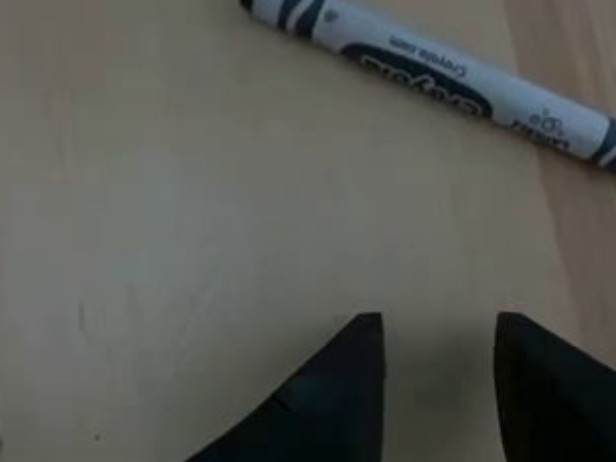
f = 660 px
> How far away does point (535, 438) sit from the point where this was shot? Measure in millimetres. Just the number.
80
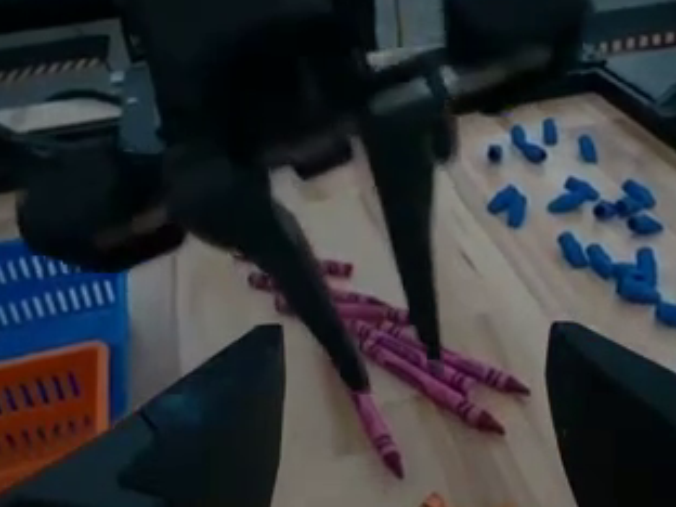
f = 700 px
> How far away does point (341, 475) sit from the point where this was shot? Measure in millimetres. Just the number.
325
